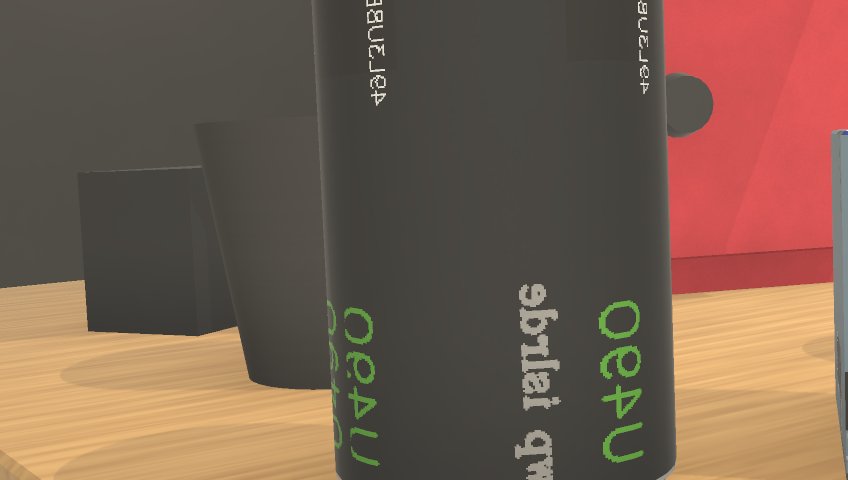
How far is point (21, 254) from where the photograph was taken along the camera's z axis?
88.4 cm

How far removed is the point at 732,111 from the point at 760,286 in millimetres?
85

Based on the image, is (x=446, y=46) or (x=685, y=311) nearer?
(x=446, y=46)

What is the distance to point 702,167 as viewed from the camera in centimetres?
54.2

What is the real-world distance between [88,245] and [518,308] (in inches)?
13.12

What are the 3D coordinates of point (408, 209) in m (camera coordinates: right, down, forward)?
(-0.003, -0.006, 0.229)

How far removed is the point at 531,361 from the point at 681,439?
0.272 feet

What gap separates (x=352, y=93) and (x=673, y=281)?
1.143ft

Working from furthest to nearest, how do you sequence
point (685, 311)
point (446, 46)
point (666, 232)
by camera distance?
point (685, 311)
point (666, 232)
point (446, 46)

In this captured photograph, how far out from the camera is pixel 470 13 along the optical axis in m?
0.222

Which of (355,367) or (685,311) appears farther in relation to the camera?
(685,311)

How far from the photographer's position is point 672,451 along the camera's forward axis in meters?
0.251

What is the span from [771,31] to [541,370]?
0.365 metres

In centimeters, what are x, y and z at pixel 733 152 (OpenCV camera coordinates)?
(13.9, -3.9, 54.5)

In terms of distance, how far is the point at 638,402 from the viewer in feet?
0.780

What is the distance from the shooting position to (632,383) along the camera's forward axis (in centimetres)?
23.6

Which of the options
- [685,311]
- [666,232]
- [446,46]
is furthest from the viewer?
[685,311]

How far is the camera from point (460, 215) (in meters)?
0.226

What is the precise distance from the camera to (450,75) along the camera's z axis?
224mm

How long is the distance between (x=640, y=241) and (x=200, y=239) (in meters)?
0.292

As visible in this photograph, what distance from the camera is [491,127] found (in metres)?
0.223

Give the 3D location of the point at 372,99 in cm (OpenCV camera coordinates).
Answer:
(-1.0, -2.7, 23.2)

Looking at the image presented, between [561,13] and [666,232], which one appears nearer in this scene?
[561,13]
